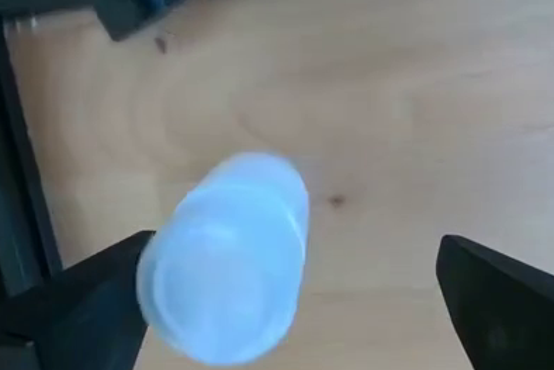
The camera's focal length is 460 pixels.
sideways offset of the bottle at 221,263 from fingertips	left by 1.7 centimeters
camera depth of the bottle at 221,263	8.2 centimeters
